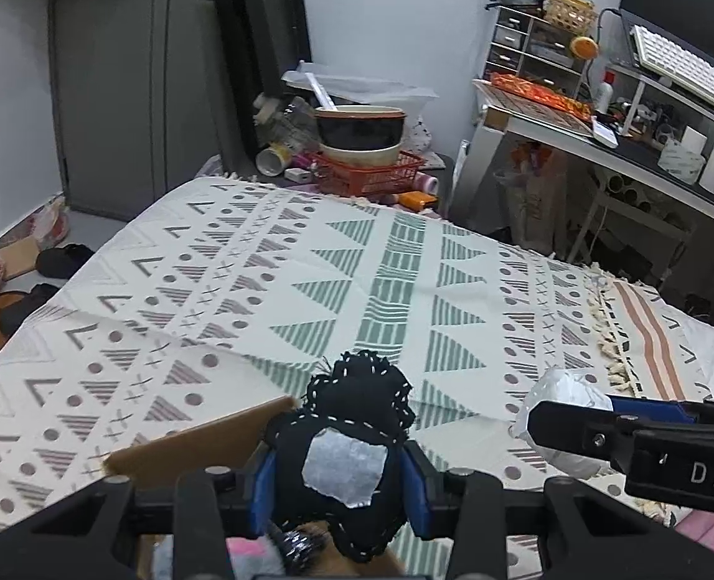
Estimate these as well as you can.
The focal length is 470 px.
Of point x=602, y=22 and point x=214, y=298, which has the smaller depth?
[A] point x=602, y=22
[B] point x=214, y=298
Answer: [B]
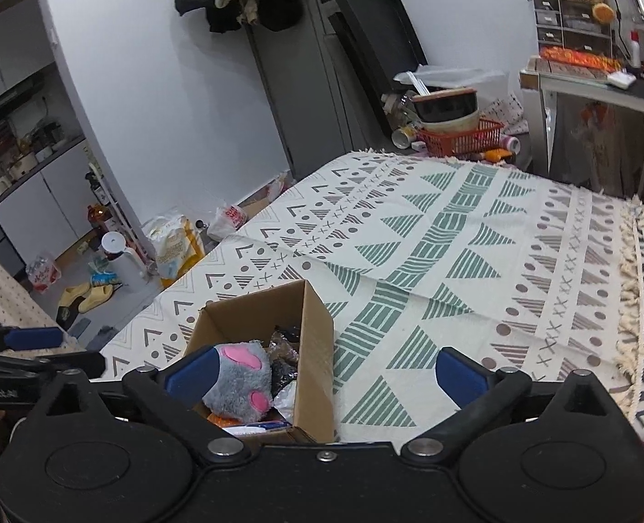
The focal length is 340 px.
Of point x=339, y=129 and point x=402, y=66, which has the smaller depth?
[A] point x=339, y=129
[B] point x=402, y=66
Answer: [B]
